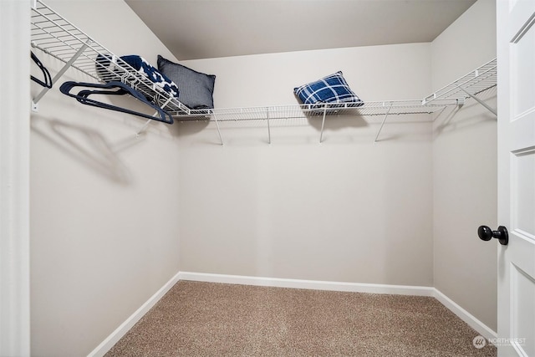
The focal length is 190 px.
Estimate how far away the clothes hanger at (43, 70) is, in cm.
76.4
